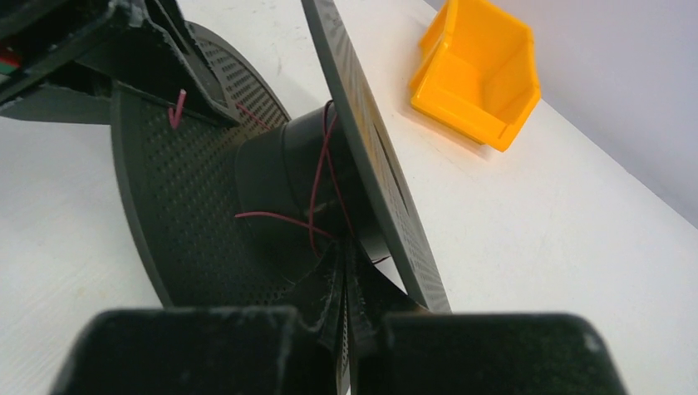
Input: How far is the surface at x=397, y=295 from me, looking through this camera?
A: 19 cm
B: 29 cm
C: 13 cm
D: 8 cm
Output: D
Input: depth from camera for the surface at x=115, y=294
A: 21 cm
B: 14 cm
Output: A
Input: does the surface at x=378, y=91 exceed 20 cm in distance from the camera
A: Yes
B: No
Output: A
